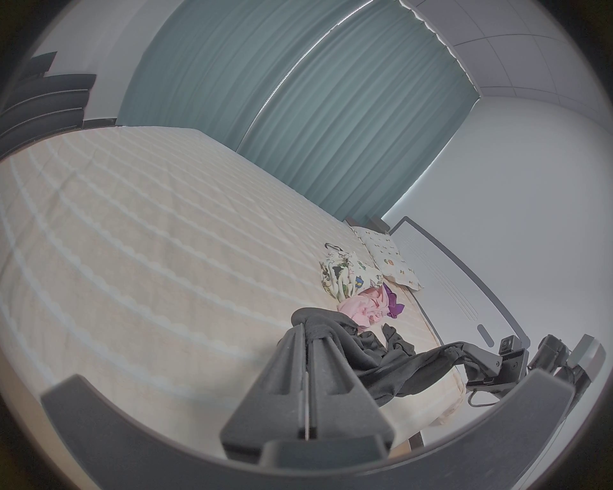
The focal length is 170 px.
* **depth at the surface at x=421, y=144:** 1.40 meters
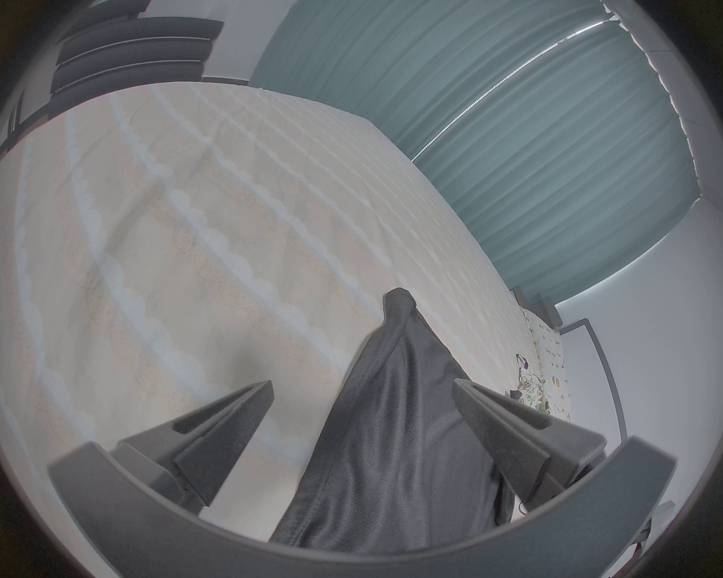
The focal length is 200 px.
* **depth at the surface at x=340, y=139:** 0.42 meters
